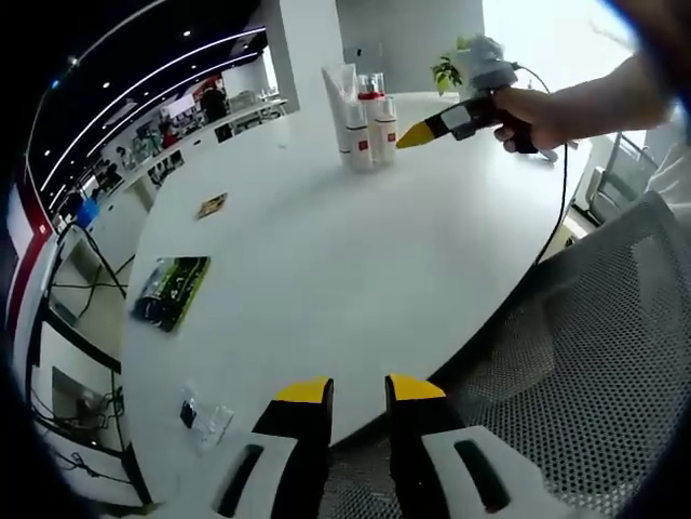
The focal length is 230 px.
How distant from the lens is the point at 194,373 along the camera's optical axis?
16.1 centimetres

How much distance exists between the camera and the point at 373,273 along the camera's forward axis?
214mm

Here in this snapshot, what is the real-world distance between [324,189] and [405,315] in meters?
0.230

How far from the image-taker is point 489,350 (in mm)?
150

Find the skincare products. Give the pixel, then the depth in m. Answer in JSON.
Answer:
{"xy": [364, 124], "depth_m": 0.287}

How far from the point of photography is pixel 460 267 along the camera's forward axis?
20.6cm

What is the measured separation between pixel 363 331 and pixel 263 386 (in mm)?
93

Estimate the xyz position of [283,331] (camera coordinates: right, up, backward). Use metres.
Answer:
(-0.062, -0.049, -0.185)

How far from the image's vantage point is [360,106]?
27.2 centimetres

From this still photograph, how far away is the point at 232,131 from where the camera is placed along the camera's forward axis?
281.7 centimetres

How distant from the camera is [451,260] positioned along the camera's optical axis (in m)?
0.213

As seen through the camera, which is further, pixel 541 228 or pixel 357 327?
pixel 541 228

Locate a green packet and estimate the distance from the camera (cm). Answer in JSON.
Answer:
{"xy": [168, 288], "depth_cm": 23.2}

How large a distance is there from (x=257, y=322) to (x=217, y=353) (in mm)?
51

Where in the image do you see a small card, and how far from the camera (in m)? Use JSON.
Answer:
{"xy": [212, 203], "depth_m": 0.363}

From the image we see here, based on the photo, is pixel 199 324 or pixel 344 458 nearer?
pixel 344 458

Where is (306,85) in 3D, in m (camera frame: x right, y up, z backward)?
(-0.559, 2.099, -1.864)

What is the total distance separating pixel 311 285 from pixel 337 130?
0.847 ft

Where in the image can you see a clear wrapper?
[203, 417]

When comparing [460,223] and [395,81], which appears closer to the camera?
[460,223]

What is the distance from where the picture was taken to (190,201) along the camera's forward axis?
400 mm
